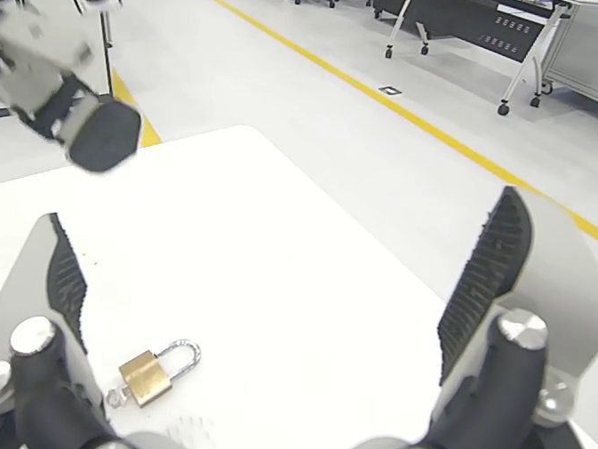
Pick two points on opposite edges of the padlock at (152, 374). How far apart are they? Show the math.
Physical size ≈ 4.5 cm
Opposite edges: (139, 354), (164, 392)
Size in the image = √((164 − 139)² + (392 − 354)²) = 45 px
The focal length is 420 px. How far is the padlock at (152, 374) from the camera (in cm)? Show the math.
Depth = focal length × physical size / size in the image = 420 × 4.5 / 45 = 42.0 cm
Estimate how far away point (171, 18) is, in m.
3.74
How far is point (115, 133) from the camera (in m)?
0.28
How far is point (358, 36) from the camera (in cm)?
362.3
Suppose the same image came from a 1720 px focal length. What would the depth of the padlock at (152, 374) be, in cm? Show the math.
Depth = focal length × physical size / size in the image = 1720 × 4.5 / 45 = 172.0 cm
